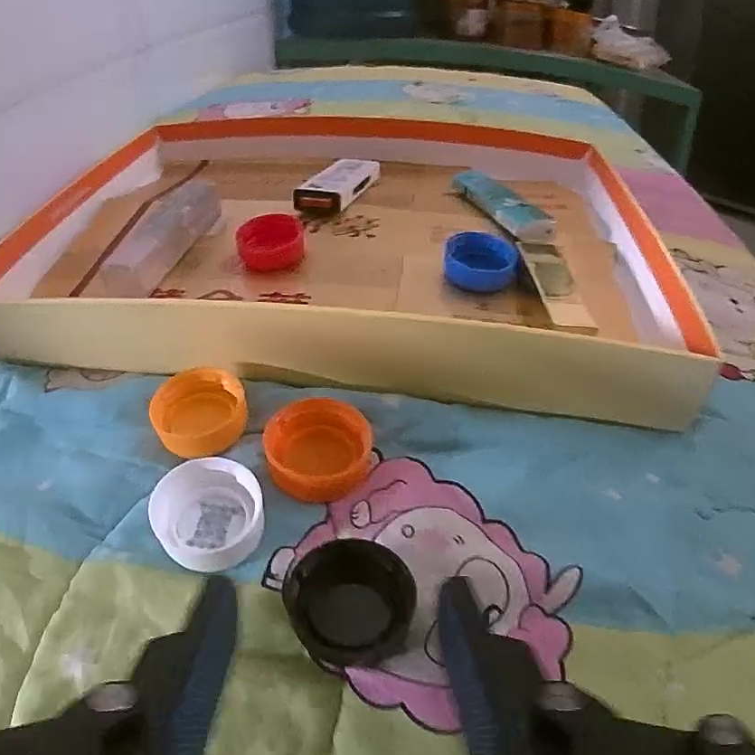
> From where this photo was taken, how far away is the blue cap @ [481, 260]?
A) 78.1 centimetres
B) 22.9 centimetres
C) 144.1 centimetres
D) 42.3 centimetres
B
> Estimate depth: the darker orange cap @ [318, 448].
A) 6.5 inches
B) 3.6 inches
A
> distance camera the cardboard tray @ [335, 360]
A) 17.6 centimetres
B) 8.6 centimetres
A
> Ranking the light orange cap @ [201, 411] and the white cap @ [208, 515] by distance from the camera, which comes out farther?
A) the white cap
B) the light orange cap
B
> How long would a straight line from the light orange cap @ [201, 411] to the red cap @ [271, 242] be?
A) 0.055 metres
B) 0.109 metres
B
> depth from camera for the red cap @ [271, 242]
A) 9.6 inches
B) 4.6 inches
A
